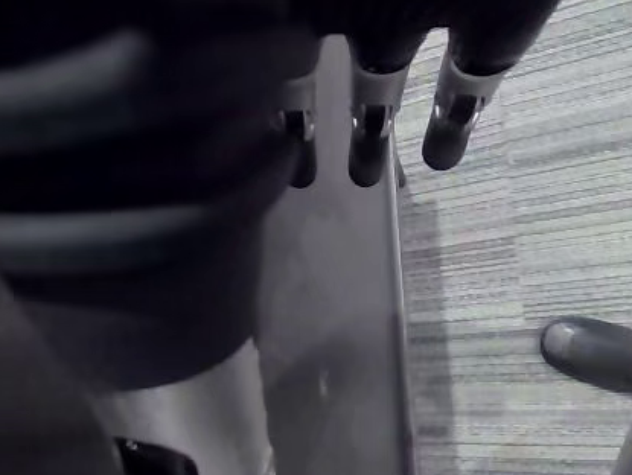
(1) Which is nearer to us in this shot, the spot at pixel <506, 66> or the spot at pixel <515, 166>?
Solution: The spot at pixel <506, 66> and the spot at pixel <515, 166> differ in depth, and the closer of them is the spot at pixel <506, 66>.
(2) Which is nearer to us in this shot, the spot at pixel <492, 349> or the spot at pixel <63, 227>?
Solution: The spot at pixel <492, 349> and the spot at pixel <63, 227> differ in depth, and the closer of them is the spot at pixel <63, 227>.
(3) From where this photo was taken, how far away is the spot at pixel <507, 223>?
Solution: The depth of the spot at pixel <507, 223> is 57.5 cm.
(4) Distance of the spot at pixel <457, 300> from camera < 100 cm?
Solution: Yes.
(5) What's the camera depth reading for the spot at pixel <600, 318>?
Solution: The depth of the spot at pixel <600, 318> is 51.3 cm.
